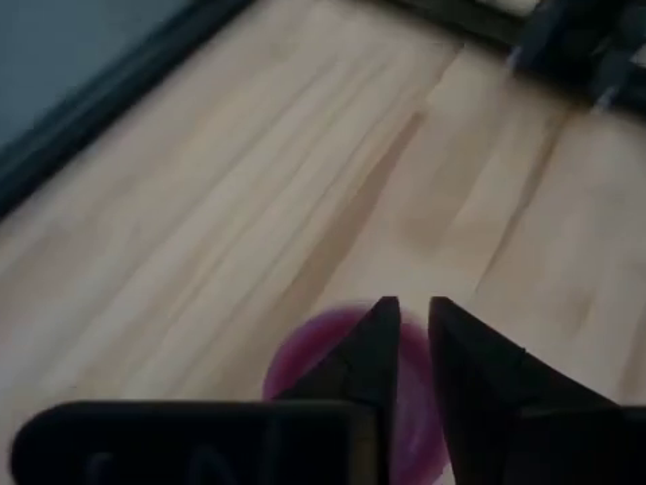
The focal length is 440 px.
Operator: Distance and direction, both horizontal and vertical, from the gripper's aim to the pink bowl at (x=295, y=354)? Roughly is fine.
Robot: It needs 0.07 m to the left and 0.10 m down.
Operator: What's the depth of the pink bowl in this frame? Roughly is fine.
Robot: It's 0.28 m away.
